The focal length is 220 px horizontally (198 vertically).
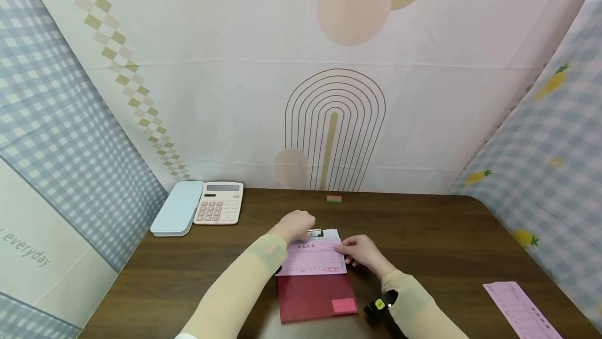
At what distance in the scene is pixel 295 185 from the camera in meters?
0.728

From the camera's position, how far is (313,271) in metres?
0.511

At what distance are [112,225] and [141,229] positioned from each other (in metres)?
0.109

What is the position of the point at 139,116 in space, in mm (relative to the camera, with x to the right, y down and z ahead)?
(-358, -132, 503)

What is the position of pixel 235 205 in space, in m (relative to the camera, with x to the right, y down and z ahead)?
(-0.185, 0.113, 0.651)

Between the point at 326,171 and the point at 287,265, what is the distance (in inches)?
12.11

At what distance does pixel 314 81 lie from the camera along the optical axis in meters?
0.489

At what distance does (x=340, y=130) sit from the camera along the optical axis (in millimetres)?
580

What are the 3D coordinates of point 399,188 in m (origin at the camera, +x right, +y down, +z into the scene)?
(0.324, 0.067, 0.725)

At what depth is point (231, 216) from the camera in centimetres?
62.4

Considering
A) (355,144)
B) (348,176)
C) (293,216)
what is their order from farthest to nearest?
(348,176) > (355,144) > (293,216)

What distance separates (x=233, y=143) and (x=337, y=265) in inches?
16.92

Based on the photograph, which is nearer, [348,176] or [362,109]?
[362,109]

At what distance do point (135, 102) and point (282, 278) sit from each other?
1.747 ft

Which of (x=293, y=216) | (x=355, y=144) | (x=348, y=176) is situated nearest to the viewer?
(x=293, y=216)

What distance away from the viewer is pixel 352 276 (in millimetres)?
512

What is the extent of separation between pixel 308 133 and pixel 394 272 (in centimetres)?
39.1

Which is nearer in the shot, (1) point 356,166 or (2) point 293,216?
(2) point 293,216

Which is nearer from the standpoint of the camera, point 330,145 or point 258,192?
point 330,145

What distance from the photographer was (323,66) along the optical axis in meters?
0.465

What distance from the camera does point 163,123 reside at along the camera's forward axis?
1.744 feet

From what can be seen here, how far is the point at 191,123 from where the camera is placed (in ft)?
1.854

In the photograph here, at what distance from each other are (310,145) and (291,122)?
3.65 inches
